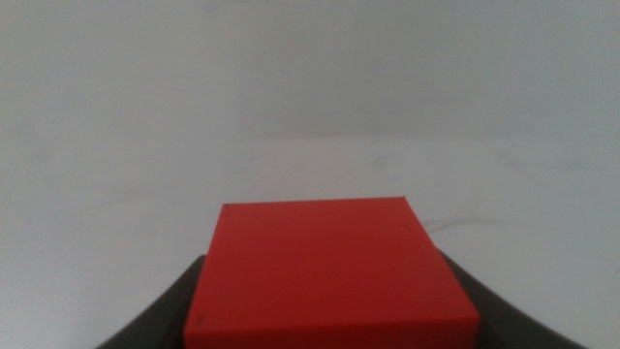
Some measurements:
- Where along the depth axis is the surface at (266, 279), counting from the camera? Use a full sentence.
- From the viewpoint of this photo, the surface at (266, 279) is 0.090 metres away.
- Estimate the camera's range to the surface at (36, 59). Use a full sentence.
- The estimated depth of the surface at (36, 59) from the camera is 0.151 metres.
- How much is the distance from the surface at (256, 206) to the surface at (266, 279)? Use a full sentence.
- Between the surface at (256, 206) and the surface at (266, 279), the distance is 0.035 metres.
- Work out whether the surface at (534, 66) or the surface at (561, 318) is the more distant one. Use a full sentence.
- From the camera's viewpoint, the farther of the surface at (534, 66) and the surface at (561, 318) is the surface at (561, 318).
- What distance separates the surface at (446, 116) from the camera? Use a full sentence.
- The distance from the camera to the surface at (446, 116) is 0.175 metres.
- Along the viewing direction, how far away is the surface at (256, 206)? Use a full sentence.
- The surface at (256, 206) appears at a camera distance of 0.122 metres.
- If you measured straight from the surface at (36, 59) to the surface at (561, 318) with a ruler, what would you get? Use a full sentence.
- The Euclidean distance from the surface at (36, 59) to the surface at (561, 318) measures 0.243 metres.
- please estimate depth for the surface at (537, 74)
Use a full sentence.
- Seen from the camera, the surface at (537, 74) lies at a depth of 0.175 metres.
